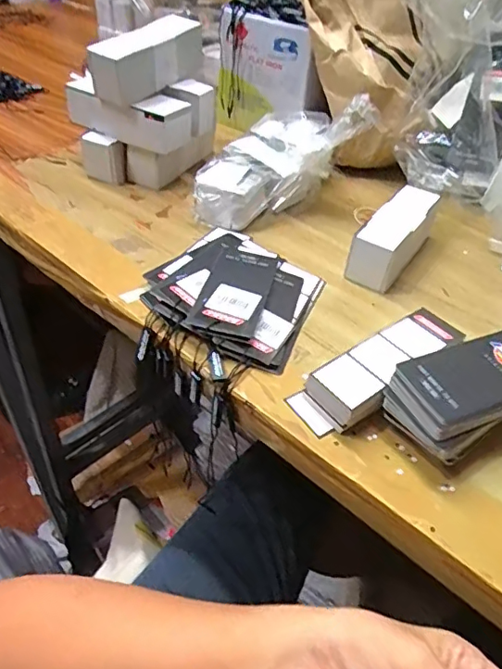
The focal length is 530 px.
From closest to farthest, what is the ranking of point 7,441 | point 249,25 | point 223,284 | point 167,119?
point 223,284
point 167,119
point 249,25
point 7,441

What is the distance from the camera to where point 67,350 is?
131.9cm

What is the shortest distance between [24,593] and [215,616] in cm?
10.5

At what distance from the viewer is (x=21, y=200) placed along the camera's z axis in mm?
514

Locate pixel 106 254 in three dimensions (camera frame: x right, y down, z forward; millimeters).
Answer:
(-125, -70, 459)

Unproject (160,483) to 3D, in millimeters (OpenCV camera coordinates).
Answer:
(-178, 292, 1040)

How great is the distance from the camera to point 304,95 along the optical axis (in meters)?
0.622

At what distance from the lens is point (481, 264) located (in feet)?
1.651

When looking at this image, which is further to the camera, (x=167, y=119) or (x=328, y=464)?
(x=167, y=119)

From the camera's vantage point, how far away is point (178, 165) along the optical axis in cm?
56.6

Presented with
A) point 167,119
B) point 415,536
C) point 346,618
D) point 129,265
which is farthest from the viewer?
point 167,119

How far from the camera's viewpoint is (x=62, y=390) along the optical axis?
1392mm

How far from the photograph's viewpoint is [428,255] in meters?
0.502

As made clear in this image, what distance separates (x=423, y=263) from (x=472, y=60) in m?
0.262

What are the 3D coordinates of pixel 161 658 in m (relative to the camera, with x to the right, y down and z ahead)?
(-0.044, 0.160, 0.261)

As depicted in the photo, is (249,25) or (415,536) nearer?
(415,536)

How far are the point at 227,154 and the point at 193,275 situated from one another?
0.164 metres

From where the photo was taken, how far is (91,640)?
26.2 centimetres

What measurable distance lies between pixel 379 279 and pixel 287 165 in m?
0.159

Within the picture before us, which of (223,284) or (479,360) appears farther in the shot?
(223,284)

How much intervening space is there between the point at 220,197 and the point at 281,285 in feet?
0.379

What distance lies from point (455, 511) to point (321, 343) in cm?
15.0

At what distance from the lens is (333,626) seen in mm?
248
